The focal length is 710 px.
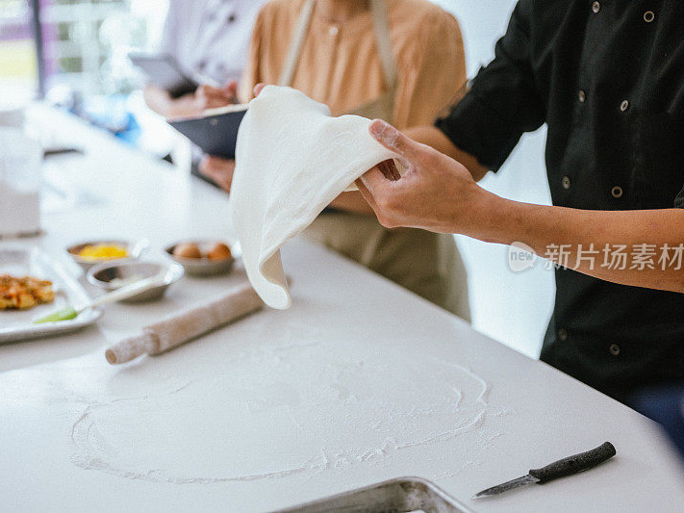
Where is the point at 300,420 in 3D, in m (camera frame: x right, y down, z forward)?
(-0.06, 0.23, 1.01)

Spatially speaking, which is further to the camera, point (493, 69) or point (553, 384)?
point (493, 69)

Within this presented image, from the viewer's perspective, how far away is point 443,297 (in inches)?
81.7

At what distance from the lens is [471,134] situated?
151 centimetres

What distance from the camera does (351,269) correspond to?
5.51ft

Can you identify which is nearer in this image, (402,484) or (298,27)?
(402,484)

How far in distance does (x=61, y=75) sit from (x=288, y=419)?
7109mm

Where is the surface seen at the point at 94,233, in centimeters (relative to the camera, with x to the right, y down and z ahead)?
(-64, -6, 181)

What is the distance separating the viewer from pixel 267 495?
2.74 feet

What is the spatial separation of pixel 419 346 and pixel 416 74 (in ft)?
3.04

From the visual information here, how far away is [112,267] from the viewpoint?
4.83 feet

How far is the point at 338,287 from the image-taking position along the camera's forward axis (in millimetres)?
1556

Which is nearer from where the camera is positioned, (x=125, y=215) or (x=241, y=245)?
(x=241, y=245)

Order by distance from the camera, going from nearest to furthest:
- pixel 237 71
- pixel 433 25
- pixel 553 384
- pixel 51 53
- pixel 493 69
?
pixel 553 384
pixel 493 69
pixel 433 25
pixel 237 71
pixel 51 53

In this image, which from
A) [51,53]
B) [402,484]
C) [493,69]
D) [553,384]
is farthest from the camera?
[51,53]

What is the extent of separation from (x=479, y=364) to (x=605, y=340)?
0.28 meters

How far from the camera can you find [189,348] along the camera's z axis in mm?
1232

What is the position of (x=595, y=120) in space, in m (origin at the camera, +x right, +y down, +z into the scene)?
(0.45, -0.24, 1.27)

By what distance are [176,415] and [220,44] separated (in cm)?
204

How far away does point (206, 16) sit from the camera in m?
2.85

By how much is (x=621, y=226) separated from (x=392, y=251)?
3.50ft

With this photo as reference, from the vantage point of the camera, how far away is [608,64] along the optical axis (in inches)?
49.2

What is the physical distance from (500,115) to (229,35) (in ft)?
5.09
